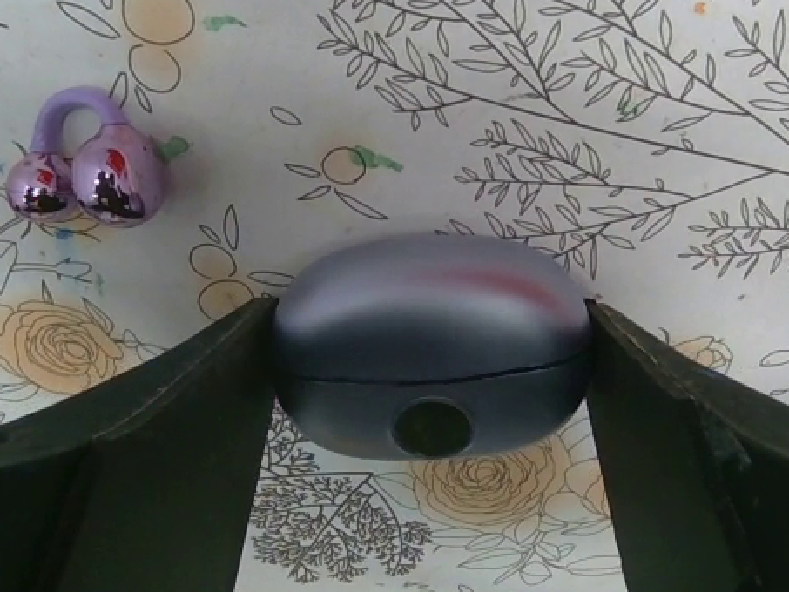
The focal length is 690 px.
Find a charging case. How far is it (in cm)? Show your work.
Location: (432, 342)
Endpoints: (272, 346), (589, 346)
Span in the image = 589 − 272 = 317 px
True span ≈ 6.2 cm
Distance from the camera = focal length × true span ÷ span in the image = 690 × 6.2 ÷ 317 = 13.5 cm
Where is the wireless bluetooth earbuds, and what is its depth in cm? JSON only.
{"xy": [82, 171], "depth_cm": 12.1}
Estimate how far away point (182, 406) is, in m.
0.09
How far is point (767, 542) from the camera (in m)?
0.06
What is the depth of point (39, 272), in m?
0.15
